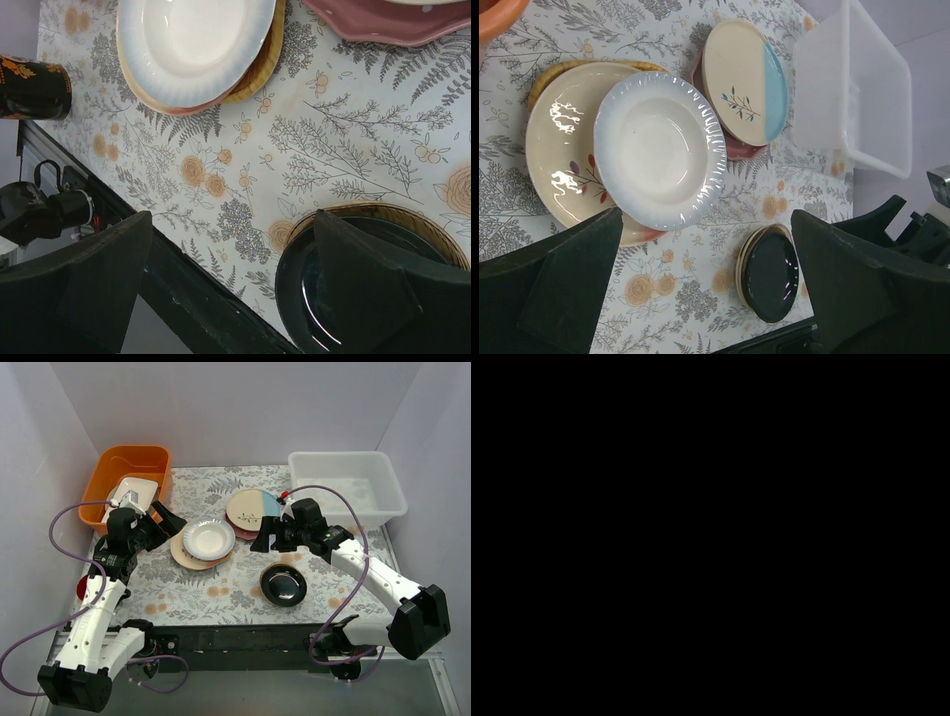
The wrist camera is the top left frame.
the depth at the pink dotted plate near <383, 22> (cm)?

22.7

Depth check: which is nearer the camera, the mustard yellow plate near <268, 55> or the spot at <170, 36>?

mustard yellow plate near <268, 55>

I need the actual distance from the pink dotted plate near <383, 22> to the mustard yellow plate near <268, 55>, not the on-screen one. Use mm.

96

